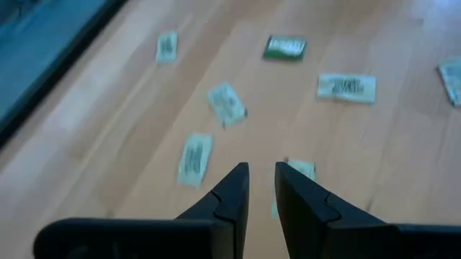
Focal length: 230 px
When shrinking the frame from the right edge only, which survives the crop longest, the pale green packet seen at (x=349, y=87) or the thin paper packet seen at (x=229, y=108)?
=> The thin paper packet
Suppose the pale green packet seen at (x=349, y=87) gets flicked horizontally so it crosses the whole picture before leaving. Does it go right or left?
=> Left
